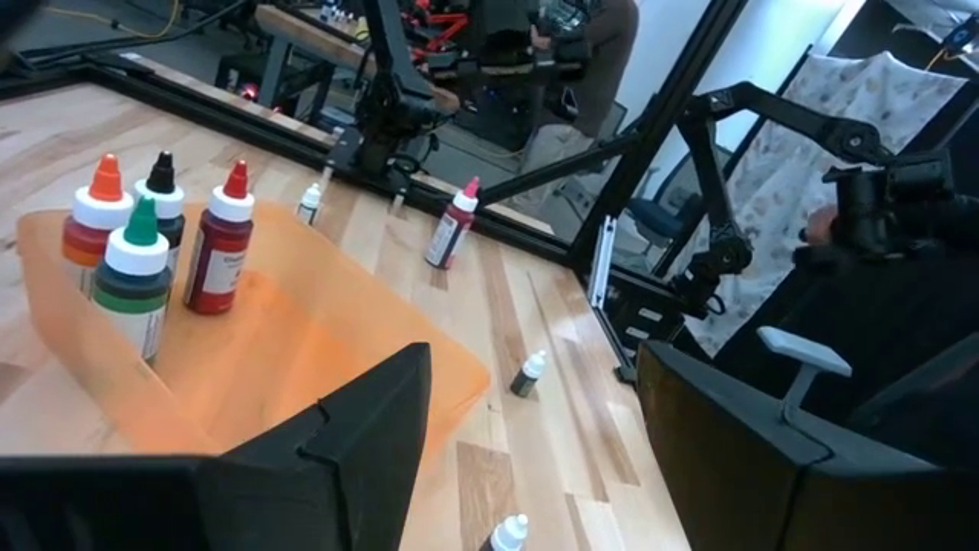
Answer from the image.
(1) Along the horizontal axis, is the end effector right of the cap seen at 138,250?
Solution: Yes
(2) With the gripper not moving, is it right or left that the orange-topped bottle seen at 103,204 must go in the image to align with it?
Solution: Right
